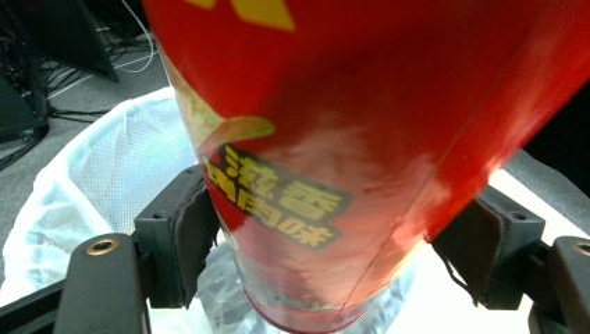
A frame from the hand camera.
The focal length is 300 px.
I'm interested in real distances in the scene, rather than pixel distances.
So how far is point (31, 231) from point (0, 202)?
About 144.6 centimeters.
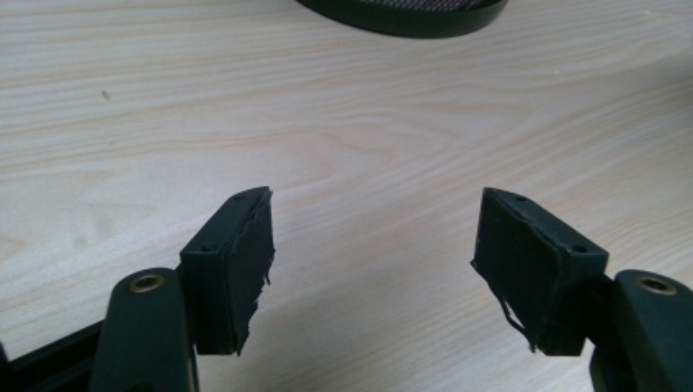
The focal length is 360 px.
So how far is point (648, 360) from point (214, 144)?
About 15.3 centimeters.
